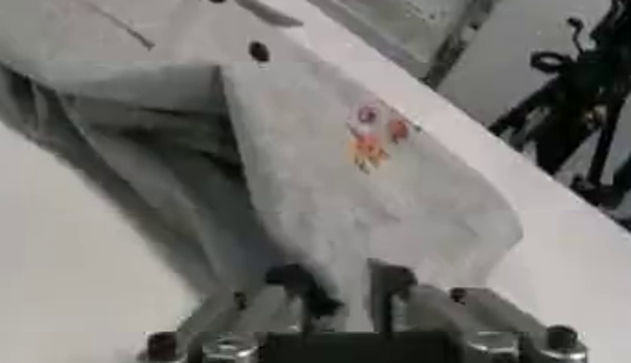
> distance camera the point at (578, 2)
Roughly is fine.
1.4 meters
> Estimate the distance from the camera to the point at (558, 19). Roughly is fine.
1.4 meters
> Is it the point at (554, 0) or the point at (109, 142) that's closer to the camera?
The point at (109, 142)
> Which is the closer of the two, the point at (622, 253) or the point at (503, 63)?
The point at (622, 253)
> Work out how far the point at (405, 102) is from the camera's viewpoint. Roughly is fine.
0.6 meters
